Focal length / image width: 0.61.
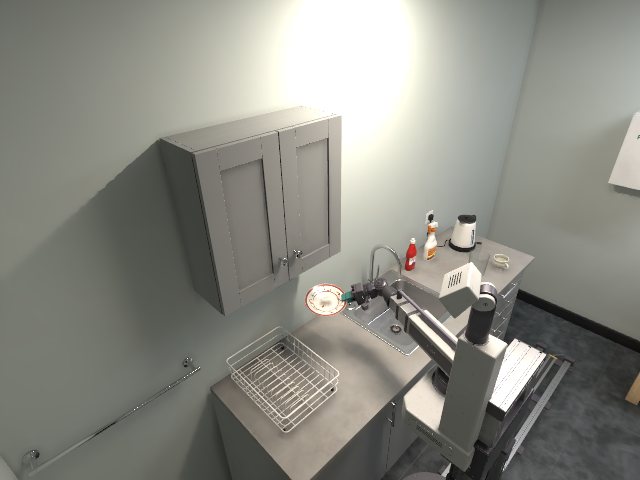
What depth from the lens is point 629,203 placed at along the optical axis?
2.800m

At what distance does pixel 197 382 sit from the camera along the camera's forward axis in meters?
1.749

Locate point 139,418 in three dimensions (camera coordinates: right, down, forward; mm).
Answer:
(-723, 715, 1594)

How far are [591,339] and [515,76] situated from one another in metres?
2.177

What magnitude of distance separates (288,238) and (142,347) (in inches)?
26.68

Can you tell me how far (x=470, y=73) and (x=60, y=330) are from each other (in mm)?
2466

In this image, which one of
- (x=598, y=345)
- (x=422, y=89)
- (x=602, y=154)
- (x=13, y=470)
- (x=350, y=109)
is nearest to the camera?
(x=13, y=470)

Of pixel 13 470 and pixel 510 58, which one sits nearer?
pixel 13 470

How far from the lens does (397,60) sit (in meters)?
1.908

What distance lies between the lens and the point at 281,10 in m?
1.381

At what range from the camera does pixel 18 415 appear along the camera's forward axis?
125.0cm

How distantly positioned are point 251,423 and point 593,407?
242.0 cm

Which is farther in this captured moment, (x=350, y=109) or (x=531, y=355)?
(x=350, y=109)

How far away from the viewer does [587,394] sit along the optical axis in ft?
9.174

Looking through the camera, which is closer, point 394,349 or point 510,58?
point 394,349

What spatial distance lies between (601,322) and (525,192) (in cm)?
122.0

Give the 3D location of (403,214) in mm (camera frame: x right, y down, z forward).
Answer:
(520, -159, 2478)

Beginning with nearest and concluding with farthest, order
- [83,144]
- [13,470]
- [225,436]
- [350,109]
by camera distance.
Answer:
1. [83,144]
2. [13,470]
3. [350,109]
4. [225,436]

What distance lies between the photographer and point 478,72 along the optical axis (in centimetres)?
249.3

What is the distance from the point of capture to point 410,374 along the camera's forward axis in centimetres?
185.0

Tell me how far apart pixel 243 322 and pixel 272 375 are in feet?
0.883

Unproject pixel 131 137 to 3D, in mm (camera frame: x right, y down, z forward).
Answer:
(-562, -305, 1186)

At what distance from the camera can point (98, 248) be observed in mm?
1236
